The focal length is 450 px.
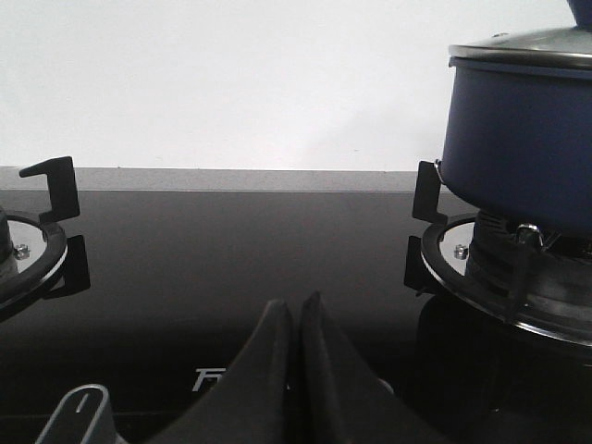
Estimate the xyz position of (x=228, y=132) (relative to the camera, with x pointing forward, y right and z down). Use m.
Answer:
(0.543, -0.081, -0.085)

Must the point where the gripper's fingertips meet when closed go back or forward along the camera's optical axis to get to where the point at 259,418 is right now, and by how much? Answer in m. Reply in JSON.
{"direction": "back", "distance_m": 0.049}

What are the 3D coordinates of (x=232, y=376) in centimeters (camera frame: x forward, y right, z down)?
(7.9, -1.1, 3.0)

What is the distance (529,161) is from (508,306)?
0.09 metres

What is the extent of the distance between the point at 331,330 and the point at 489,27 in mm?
529

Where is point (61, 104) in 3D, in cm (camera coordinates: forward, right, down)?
(51.7, -26.4, -11.2)

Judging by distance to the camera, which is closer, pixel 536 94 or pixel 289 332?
pixel 289 332

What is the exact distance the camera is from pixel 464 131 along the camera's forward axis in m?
0.28

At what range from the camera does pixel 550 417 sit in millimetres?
213

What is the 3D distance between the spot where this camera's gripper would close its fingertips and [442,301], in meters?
0.21

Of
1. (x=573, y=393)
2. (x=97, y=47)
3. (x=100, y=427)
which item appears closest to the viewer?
(x=100, y=427)

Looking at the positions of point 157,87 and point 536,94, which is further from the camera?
point 157,87

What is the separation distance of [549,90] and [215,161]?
398 millimetres

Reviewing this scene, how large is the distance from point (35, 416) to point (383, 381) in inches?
6.42

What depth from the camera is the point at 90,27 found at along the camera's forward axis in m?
0.49

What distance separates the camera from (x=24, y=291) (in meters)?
0.30

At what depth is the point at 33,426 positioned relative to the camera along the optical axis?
0.20m

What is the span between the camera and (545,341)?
10.25 inches

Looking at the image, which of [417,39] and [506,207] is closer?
[506,207]

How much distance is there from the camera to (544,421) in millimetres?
211

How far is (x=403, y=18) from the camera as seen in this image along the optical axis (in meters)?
0.51

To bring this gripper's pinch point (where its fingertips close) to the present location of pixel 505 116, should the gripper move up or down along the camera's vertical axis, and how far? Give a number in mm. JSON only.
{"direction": "up", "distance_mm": 80}

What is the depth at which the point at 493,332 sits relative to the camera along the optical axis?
27.0 centimetres

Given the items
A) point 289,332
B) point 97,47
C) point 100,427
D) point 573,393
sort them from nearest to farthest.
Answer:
point 289,332
point 100,427
point 573,393
point 97,47

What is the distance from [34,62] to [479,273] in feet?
1.62

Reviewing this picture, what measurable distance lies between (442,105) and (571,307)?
0.34 meters

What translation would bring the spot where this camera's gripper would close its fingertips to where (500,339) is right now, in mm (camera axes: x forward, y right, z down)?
(148, 118, 45)
